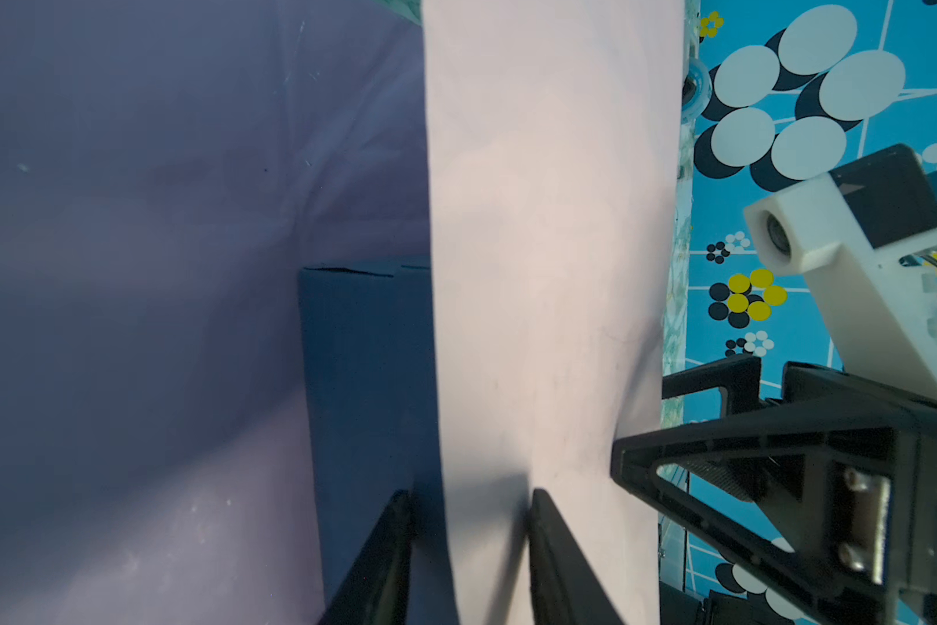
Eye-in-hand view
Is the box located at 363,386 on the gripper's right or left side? left
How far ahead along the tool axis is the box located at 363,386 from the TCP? approx. 0.02 meters
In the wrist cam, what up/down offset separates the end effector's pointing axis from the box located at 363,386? up by 0.02 meters
